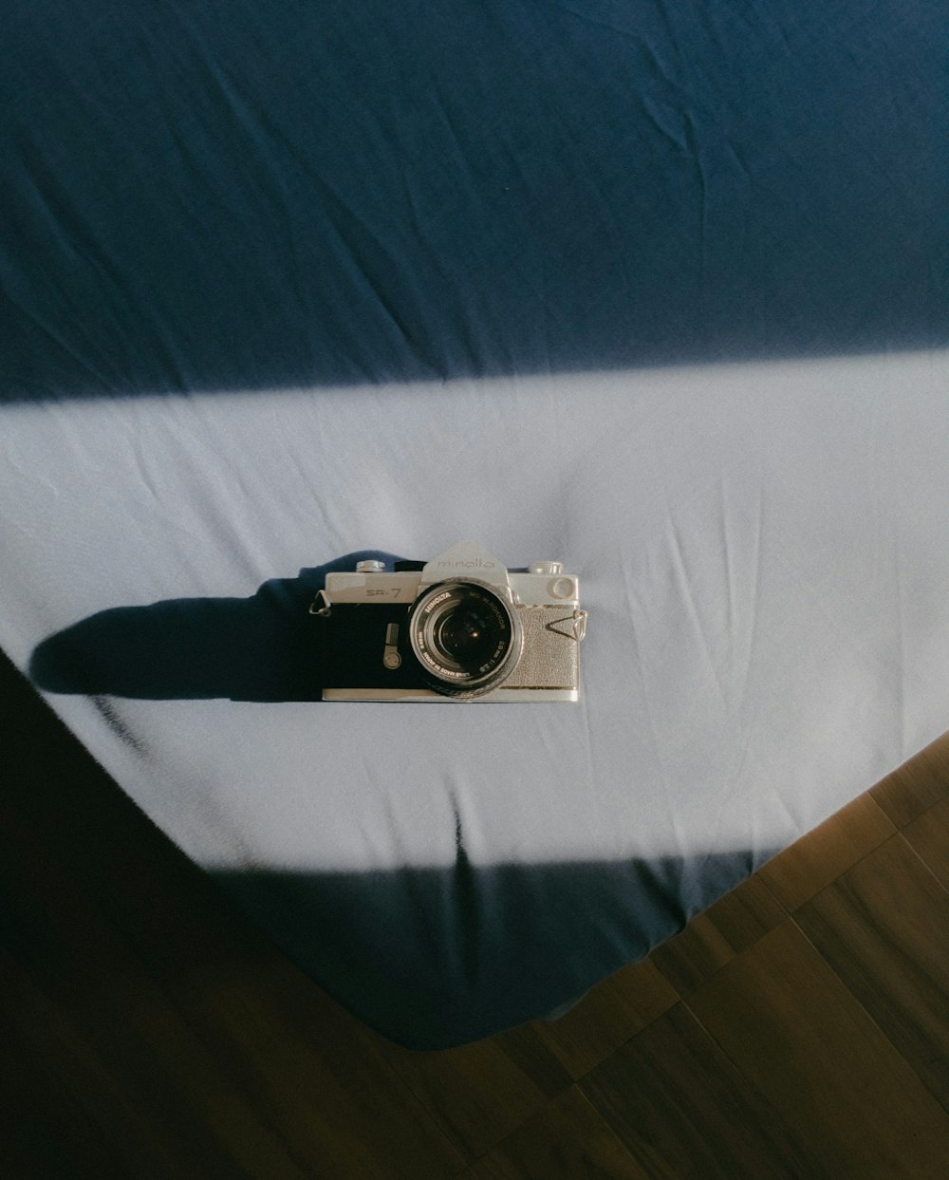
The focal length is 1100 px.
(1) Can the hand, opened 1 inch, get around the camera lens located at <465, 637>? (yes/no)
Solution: no
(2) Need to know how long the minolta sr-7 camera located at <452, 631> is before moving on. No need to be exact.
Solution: 6 inches
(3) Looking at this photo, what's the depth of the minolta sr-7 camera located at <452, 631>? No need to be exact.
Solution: 24 inches
